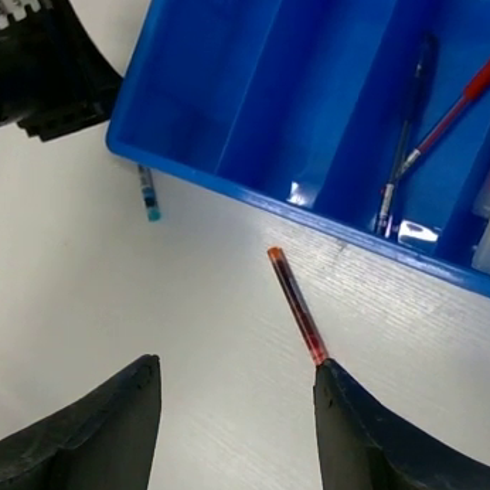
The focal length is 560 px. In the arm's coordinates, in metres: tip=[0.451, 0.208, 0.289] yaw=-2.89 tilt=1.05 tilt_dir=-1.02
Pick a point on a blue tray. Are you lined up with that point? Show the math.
Blue tray: at (268, 72)
Spot straight below the gripper: (428, 362)
Gap right in the image ≈ -0.097 m
Gap up in the image ≈ 0.207 m
Image right, in the arm's axes = (cos(yaw), sin(yaw)) = (cos(-2.89), sin(-2.89)) = (-0.969, -0.249)
Image up, in the arm's axes = (-sin(yaw), cos(yaw)) = (0.249, -0.969)
Move = gap right · image right + gap up · image up = -0.097 · (-0.969, -0.249) + 0.207 · (0.249, -0.969) = (0.146, -0.176) m
Target = tip + move = (0.451, 0.208) + (0.146, -0.176) = (0.597, 0.032) m
Distance to move = √(0.146² + (-0.176)²) = 0.229 m
Lined up (within 0.02 m)? 0.229 ≥ 0.02, so no
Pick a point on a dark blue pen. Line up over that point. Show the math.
Dark blue pen: at (417, 94)
Spot straight below the gripper: (428, 362)
Gap right in the image ≈ 0.000 m
Gap up in the image ≈ 0.186 m
Image right, in the arm's axes = (cos(yaw), sin(yaw)) = (cos(-2.89), sin(-2.89)) = (-0.969, -0.249)
Image up, in the arm's axes = (-sin(yaw), cos(yaw)) = (0.249, -0.969)
Move = gap right · image right + gap up · image up = 0.000 · (-0.969, -0.249) + 0.186 · (0.249, -0.969) = (0.046, -0.180) m
Target = tip + move = (0.451, 0.208) + (0.046, -0.180) = (0.497, 0.028) m
Distance to move = √(0.046² + (-0.180)²) = 0.186 m
Already lined up (within 0.02 m)? 0.186 ≥ 0.02, so no
